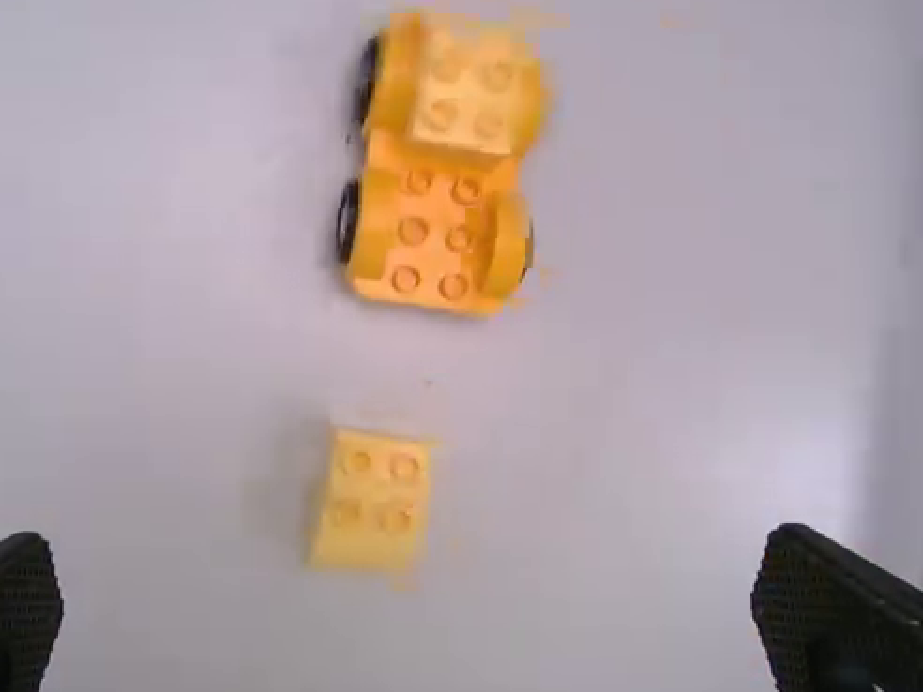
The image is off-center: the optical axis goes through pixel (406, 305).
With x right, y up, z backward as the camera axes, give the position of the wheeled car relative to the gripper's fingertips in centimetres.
(1.0, 6.6, -14.3)
